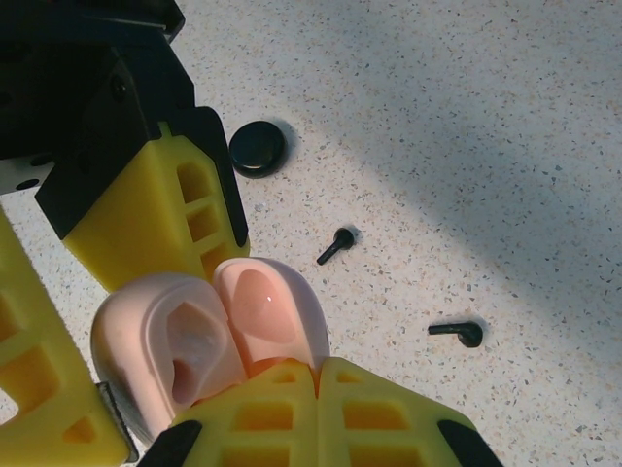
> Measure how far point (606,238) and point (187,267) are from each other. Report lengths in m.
I get 0.266 metres.
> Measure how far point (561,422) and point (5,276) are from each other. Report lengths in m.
I get 0.271 metres.
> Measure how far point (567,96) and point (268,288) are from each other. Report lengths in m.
I get 0.297 metres.
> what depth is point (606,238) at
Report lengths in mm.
Somewhere near 243 millimetres.
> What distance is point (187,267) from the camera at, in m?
About 0.097 metres from the camera.
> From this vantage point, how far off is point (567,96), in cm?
Point (567,96) sits about 27.7 centimetres away.
